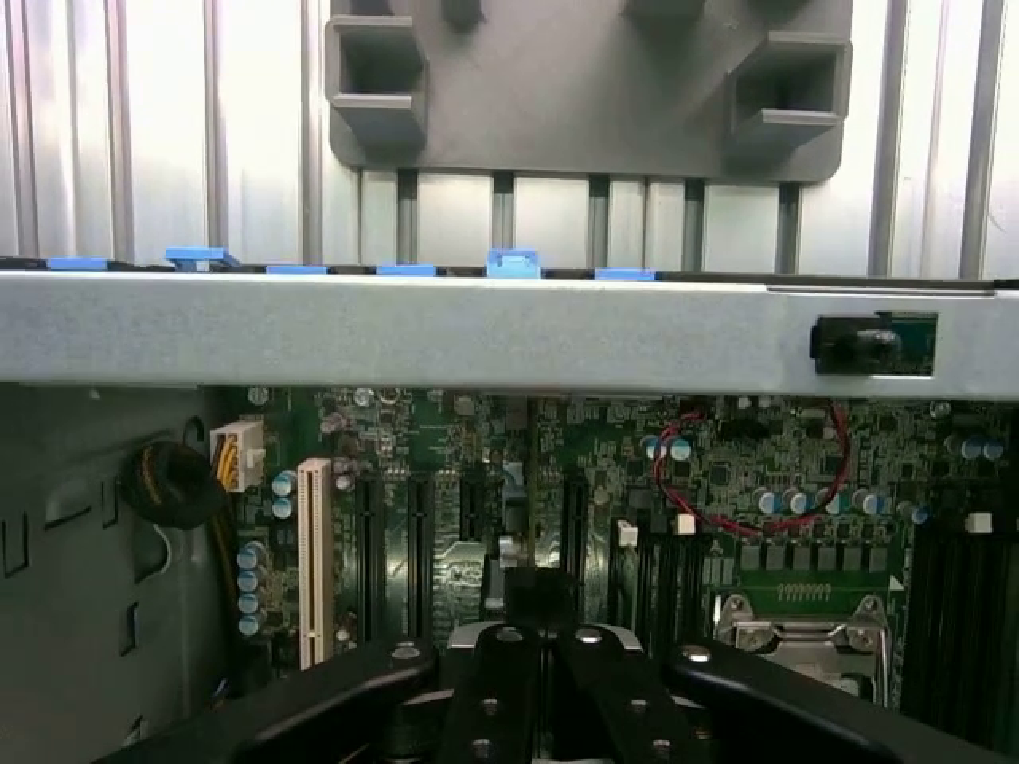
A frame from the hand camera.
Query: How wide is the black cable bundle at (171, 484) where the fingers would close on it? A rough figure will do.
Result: 0.03 metres, roughly.
